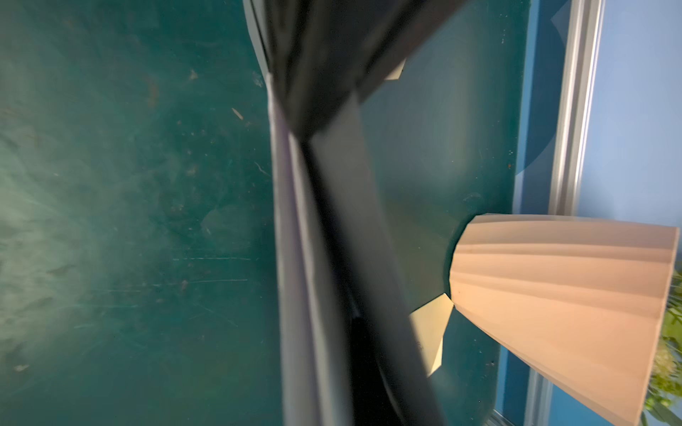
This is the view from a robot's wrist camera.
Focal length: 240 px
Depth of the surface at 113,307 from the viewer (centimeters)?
around 14.0 centimeters
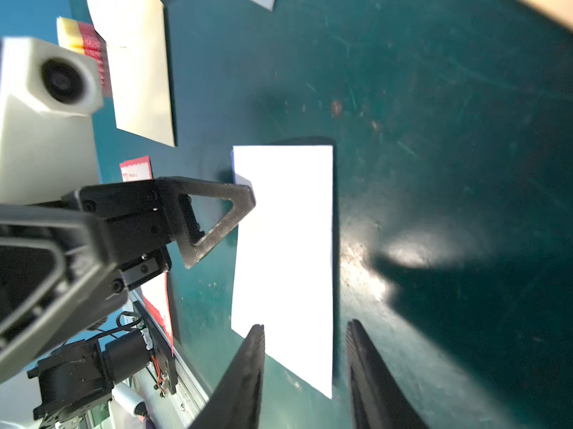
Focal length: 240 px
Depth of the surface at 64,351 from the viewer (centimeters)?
around 37.7 centimeters
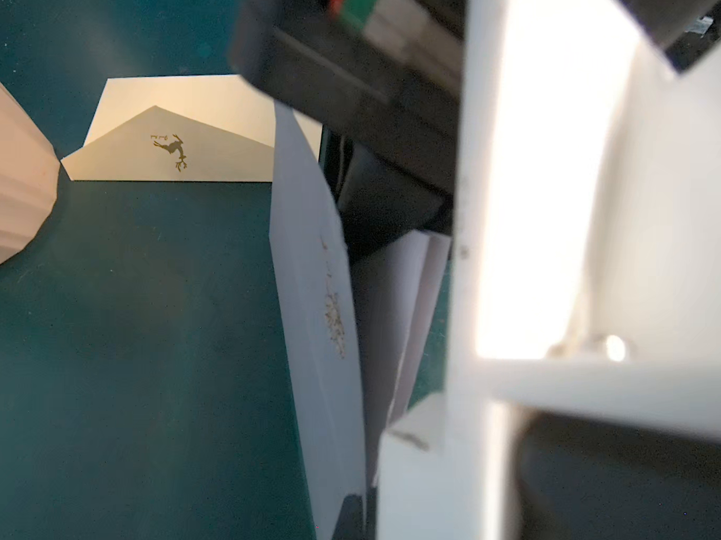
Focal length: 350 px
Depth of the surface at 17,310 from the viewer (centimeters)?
around 26.7 centimeters
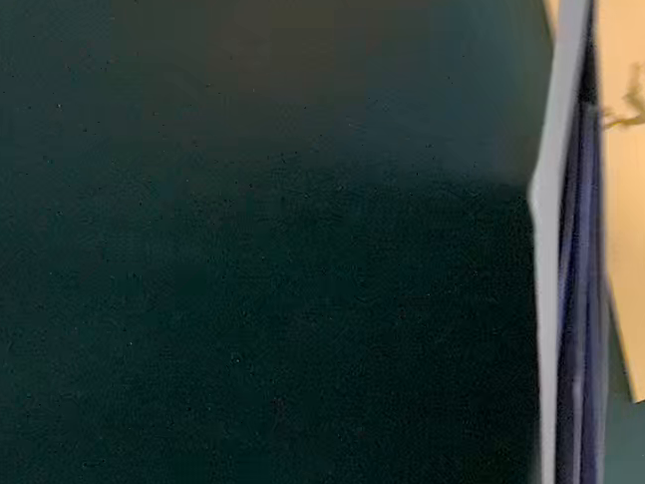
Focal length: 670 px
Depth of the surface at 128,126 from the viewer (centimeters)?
around 17.4 centimeters
